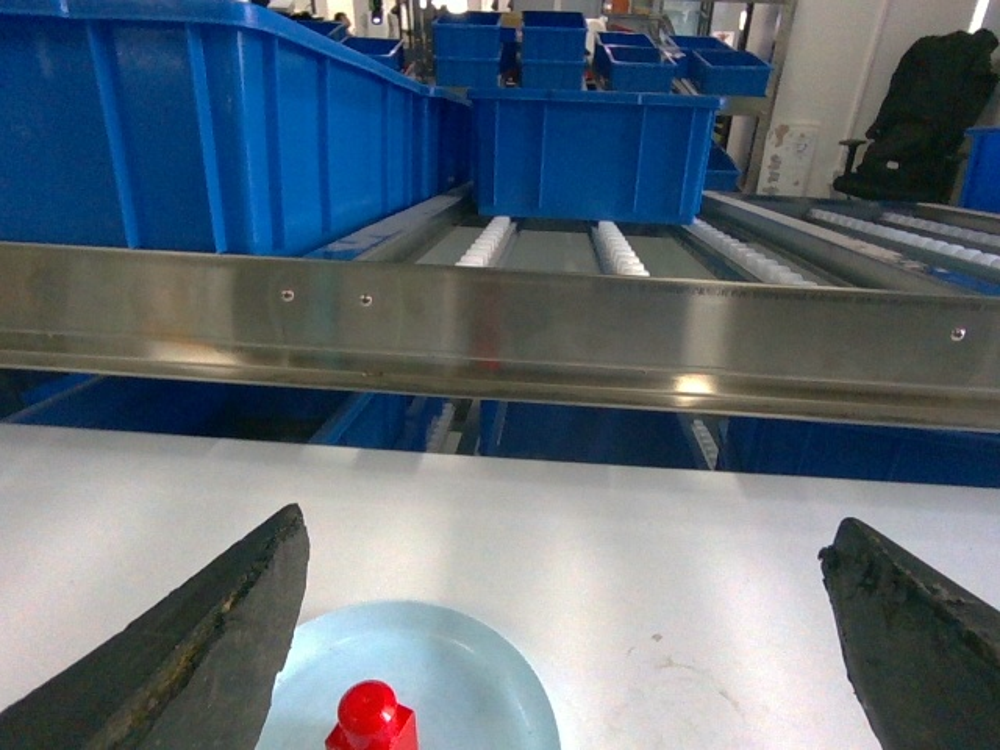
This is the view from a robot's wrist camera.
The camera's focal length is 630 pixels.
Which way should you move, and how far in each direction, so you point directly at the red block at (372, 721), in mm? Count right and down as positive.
-71, 193
